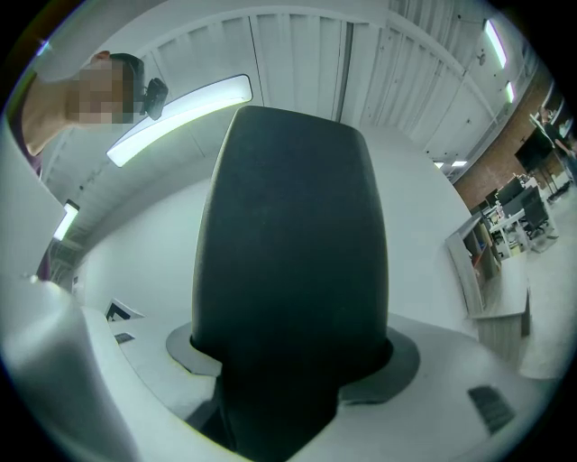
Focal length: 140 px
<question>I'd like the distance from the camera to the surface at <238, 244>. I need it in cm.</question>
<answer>The surface at <238, 244> is at a depth of 7.0 centimeters.</answer>
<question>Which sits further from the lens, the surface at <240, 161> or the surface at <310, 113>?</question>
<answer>From the camera's viewpoint, the farther of the surface at <310, 113> and the surface at <240, 161> is the surface at <310, 113>.</answer>
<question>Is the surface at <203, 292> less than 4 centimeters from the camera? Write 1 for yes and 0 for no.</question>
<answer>0</answer>
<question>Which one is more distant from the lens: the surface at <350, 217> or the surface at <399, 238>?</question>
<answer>Measured from the camera, the farther of the surface at <350, 217> and the surface at <399, 238> is the surface at <399, 238>.</answer>
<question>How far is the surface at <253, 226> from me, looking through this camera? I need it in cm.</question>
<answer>From the lens, the surface at <253, 226> is about 7.3 centimeters away.</answer>
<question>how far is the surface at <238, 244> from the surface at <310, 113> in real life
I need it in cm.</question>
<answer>The distance of the surface at <310, 113> from the surface at <238, 244> is about 165.2 centimeters.</answer>
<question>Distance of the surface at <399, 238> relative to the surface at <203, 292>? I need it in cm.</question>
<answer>The real-world distance between the surface at <203, 292> and the surface at <399, 238> is approximately 101.9 centimeters.</answer>
